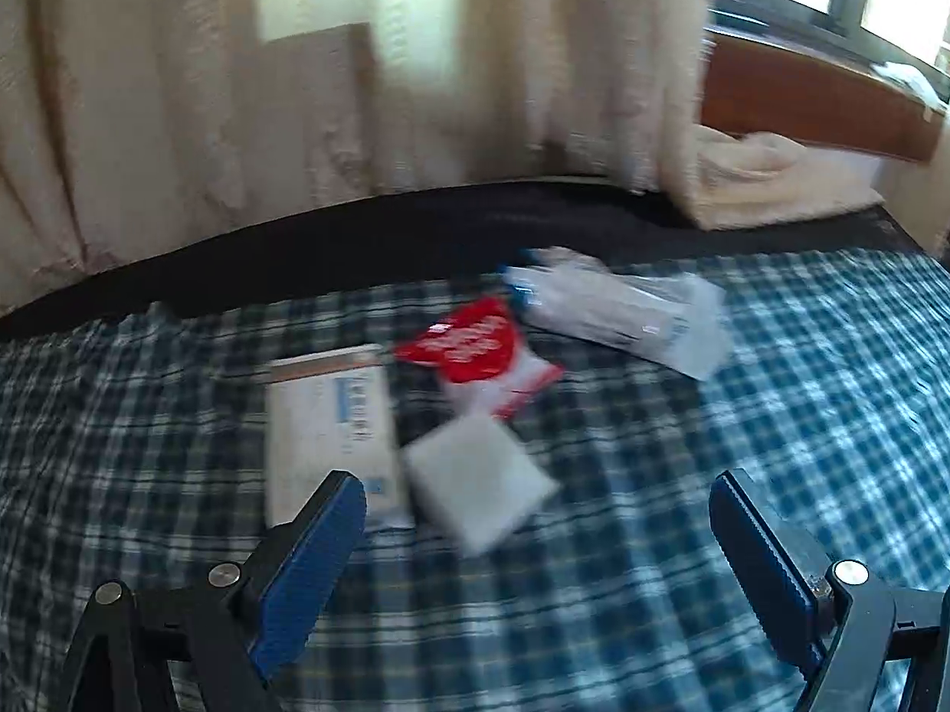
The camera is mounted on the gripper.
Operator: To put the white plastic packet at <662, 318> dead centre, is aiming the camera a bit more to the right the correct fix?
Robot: Yes.
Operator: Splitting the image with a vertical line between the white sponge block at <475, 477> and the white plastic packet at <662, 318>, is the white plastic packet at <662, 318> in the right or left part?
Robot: Right.
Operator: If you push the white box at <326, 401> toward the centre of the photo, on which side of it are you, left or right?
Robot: Left.
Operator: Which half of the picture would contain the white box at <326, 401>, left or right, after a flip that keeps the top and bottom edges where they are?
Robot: Right.
